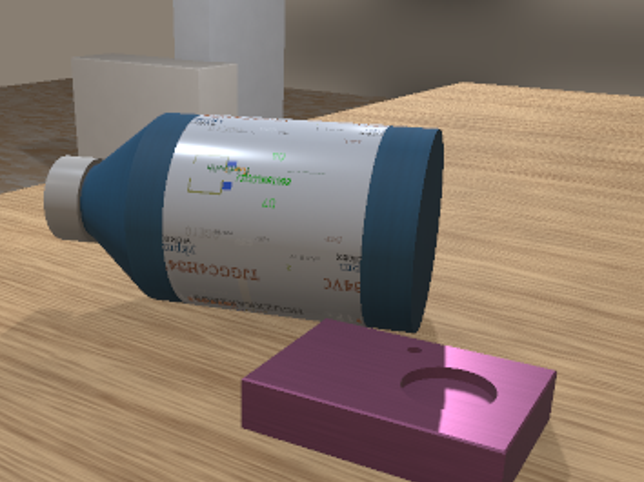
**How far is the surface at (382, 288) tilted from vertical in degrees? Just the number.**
16

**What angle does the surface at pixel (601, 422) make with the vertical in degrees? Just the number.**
90

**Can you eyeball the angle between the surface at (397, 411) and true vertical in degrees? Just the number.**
88

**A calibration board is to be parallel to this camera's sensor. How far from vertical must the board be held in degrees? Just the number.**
17

